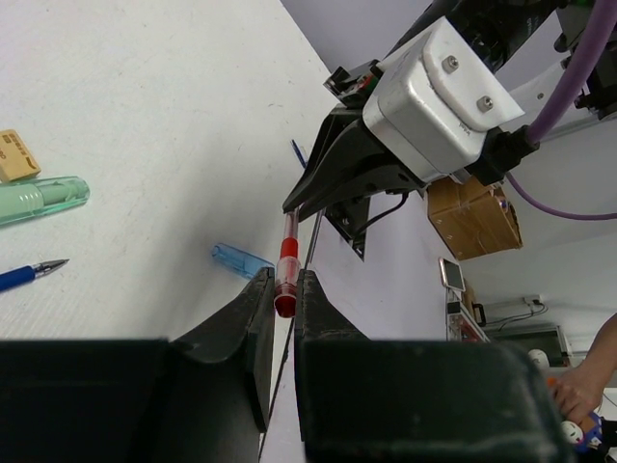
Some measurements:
Seen from the camera, the spot at pixel (x=280, y=211) lies at a depth of 0.489 m.
The range from the camera to the spot at pixel (x=512, y=157) is 0.143 m.
Looking through the camera, the spot at pixel (x=214, y=78) is about 0.456 m away.
